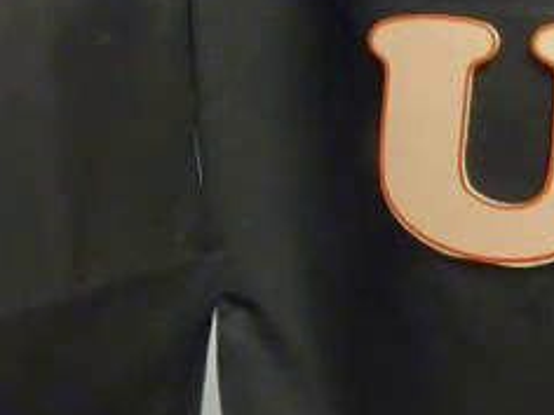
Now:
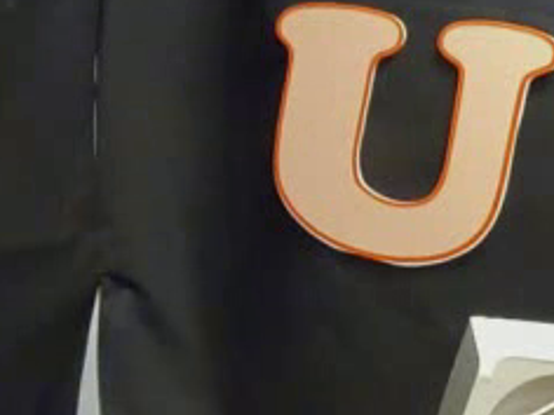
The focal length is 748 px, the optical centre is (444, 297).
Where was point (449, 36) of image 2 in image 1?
[542, 39]
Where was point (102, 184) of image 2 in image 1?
[210, 206]
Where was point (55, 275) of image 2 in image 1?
[175, 299]
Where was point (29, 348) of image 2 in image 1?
[150, 372]
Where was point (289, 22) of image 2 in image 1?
[381, 36]
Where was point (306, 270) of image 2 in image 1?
[420, 278]
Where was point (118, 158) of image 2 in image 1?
[224, 180]
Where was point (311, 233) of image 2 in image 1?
[423, 241]
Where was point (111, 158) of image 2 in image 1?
[217, 180]
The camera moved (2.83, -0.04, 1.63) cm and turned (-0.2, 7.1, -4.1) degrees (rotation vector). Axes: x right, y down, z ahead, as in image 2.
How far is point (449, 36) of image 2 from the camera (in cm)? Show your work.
Same point in image 1: (542, 39)
Lens distortion: too large to triangulate
Depth: about 77.1 cm
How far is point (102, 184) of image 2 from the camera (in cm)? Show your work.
Same point in image 1: (210, 206)
Lens distortion: too large to triangulate
Depth: about 87.9 cm
